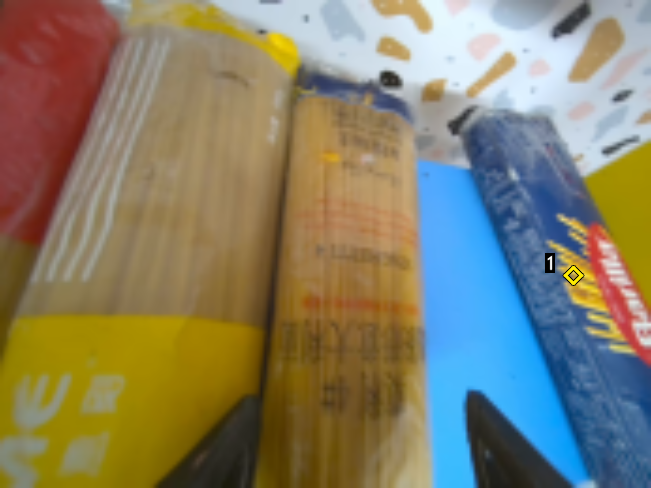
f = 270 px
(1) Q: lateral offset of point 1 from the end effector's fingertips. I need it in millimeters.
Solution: right 123 millimetres
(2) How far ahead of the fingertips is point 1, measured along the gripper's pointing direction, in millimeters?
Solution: 76 millimetres
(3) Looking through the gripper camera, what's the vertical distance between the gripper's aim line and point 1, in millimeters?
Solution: up 7 millimetres
